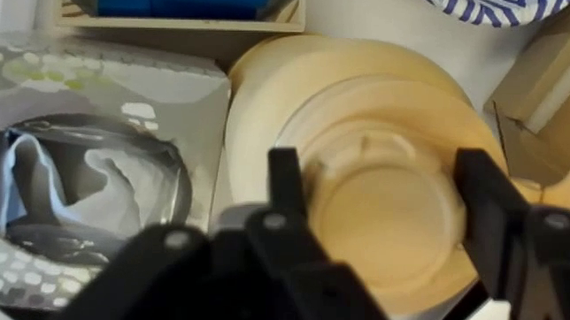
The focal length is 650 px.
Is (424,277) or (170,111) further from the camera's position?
(170,111)

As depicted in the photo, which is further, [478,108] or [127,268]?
[478,108]

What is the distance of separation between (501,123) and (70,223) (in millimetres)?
236

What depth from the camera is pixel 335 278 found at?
0.10 m

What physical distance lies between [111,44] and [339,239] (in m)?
0.21

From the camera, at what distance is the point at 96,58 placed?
0.27 meters

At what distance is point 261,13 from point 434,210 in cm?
24.2

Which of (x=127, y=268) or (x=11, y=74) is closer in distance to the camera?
(x=127, y=268)

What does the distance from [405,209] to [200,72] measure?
0.489 ft

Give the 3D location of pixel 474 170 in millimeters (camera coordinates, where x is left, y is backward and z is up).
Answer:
(-44, -156, -2)

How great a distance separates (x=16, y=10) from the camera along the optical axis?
368 mm

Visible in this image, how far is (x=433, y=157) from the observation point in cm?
16.5

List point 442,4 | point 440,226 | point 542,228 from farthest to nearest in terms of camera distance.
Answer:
point 442,4
point 440,226
point 542,228

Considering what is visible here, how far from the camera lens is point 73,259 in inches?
11.20

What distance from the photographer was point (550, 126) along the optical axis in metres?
0.46

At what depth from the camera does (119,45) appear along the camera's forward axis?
333mm

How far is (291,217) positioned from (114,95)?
0.17m

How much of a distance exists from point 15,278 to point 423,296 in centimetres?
19.0

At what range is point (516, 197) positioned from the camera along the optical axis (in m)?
0.14

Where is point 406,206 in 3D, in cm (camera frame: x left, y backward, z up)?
(-2.9, -16.1, -1.1)

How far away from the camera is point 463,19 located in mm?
394

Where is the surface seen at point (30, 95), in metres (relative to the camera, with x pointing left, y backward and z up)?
(0.107, -0.267, 0.027)

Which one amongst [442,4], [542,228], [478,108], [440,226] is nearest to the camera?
[542,228]
